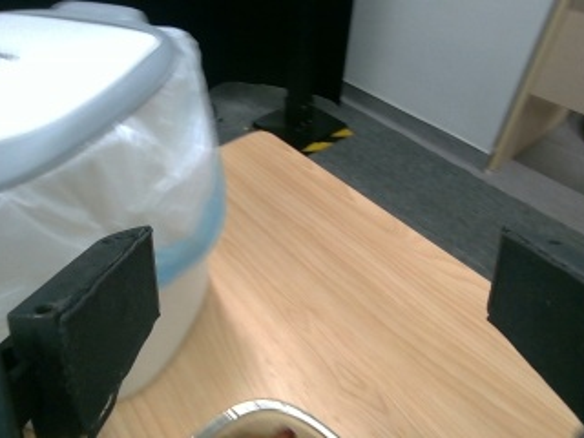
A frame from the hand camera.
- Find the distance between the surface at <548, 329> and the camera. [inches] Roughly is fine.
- 3in
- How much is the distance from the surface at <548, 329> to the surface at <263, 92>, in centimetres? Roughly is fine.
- 201cm
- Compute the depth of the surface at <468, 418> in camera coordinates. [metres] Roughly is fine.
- 0.33m
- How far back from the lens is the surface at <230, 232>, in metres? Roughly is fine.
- 0.48m
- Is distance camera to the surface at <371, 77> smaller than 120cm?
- no
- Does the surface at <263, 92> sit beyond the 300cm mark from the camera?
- no
